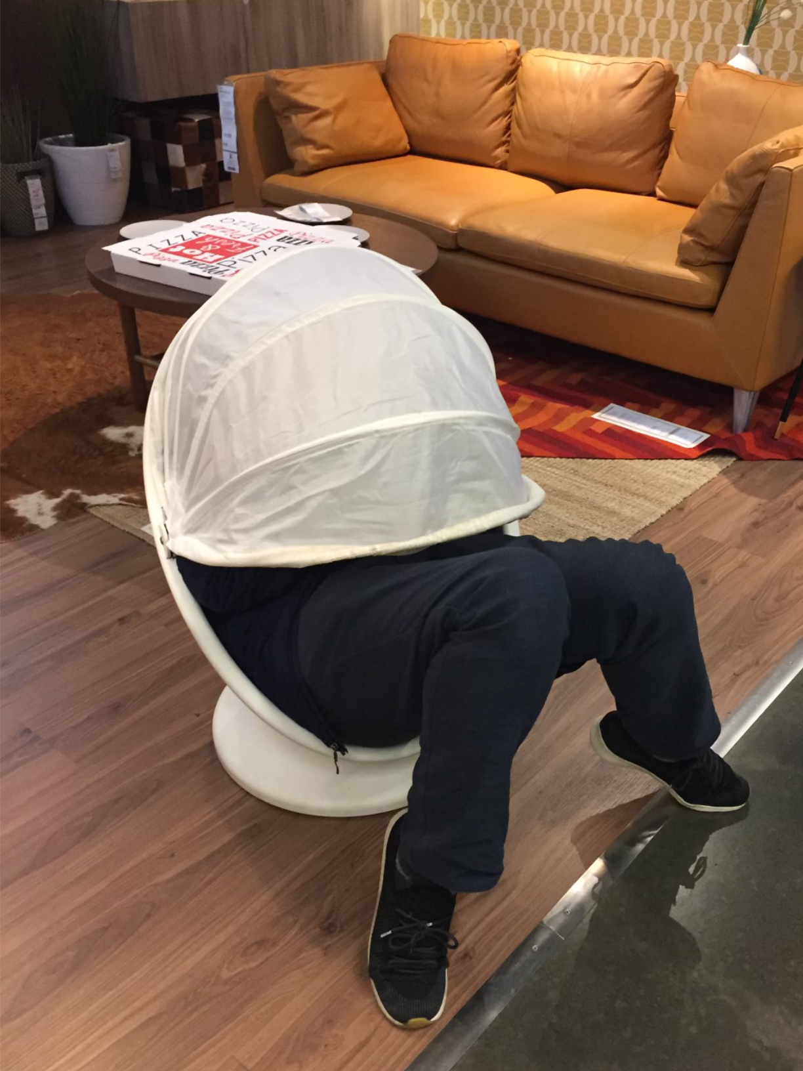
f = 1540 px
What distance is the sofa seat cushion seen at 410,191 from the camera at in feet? It's 13.3 feet away.
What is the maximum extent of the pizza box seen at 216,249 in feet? My estimate is 1.7 feet.
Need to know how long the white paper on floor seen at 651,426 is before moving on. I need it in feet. My estimate is 0.9 feet.
